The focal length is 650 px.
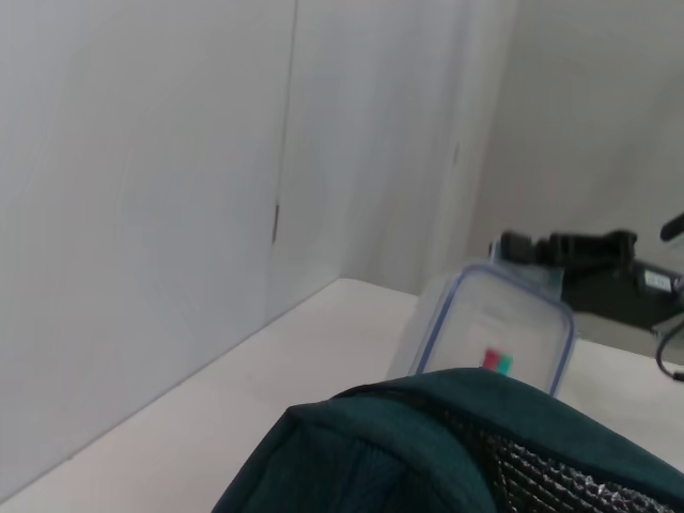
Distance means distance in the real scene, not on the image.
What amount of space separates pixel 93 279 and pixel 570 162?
4.480 feet

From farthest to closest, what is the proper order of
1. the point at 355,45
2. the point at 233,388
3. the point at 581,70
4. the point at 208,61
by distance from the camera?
the point at 581,70 > the point at 355,45 > the point at 233,388 > the point at 208,61

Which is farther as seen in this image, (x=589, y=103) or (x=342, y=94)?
(x=589, y=103)

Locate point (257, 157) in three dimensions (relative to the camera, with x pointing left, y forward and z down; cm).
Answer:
(7.4, 61.9, -9.7)

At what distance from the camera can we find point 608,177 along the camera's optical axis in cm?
156.1

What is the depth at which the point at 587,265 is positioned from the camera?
1.710ft

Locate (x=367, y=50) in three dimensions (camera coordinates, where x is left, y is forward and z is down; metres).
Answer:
(-0.039, 0.791, -0.253)

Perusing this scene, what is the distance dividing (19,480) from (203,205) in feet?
0.815

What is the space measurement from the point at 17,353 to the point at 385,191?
667 millimetres

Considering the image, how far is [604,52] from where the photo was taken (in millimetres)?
1503

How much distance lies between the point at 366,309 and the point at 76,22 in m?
0.516

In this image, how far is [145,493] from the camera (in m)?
0.463

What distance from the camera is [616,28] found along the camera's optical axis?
148.3 cm

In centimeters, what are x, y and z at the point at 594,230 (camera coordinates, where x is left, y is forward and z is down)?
(-63.4, 160.1, -7.2)

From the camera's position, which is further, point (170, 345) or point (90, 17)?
point (170, 345)

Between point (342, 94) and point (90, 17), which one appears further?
point (342, 94)

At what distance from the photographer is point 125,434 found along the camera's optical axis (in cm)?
51.7

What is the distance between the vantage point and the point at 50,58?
0.380 m

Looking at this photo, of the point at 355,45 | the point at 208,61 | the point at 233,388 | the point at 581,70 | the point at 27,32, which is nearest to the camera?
the point at 27,32

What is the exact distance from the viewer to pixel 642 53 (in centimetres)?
147.7

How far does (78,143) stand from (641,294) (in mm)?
427

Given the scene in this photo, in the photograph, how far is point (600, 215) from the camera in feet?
5.212

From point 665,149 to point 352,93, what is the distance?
1032 millimetres
